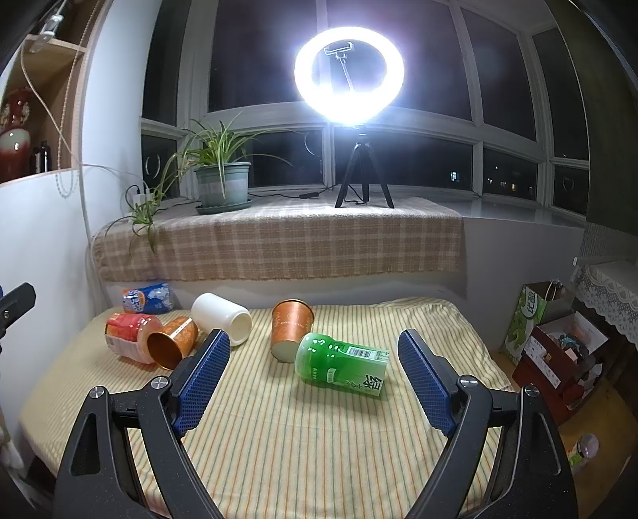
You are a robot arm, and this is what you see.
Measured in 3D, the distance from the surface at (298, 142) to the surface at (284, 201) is 621 mm.
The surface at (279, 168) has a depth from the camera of 1168 mm.
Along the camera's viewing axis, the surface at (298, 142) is 1113 mm out.
